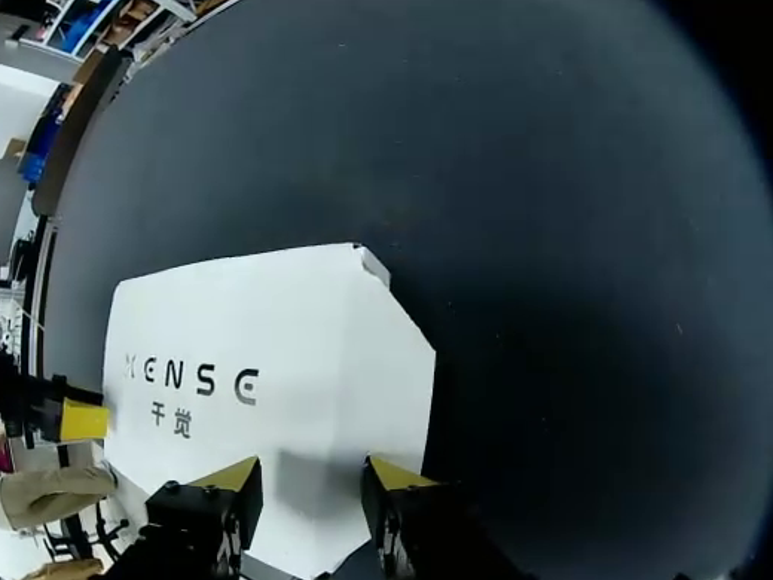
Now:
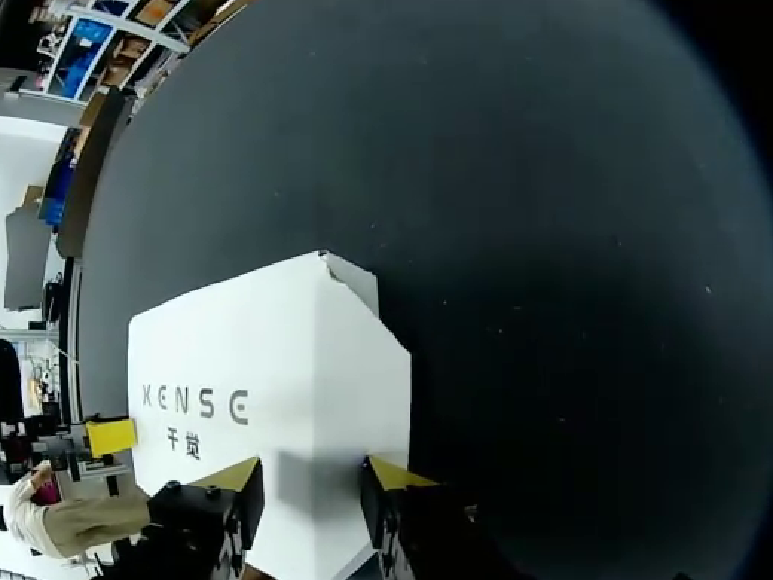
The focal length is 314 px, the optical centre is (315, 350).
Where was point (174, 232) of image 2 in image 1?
[168, 200]
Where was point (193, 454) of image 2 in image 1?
[183, 432]
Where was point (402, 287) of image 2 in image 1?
[418, 288]
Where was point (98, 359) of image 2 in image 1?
[66, 324]
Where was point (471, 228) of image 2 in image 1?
[488, 242]
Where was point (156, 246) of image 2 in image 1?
[145, 212]
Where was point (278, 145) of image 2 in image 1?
[297, 126]
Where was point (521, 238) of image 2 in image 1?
[532, 260]
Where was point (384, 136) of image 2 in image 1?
[412, 139]
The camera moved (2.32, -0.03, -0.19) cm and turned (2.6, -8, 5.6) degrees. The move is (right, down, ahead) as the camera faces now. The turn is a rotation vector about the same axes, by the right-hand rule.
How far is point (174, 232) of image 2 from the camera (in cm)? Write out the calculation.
Match in image 1: (168, 200)
Lens distortion: too large to triangulate
Estimated depth ≈ 26.1 cm
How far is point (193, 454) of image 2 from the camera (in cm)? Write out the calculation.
Match in image 1: (183, 432)
Lens distortion: too large to triangulate
Estimated depth ≈ 15.3 cm
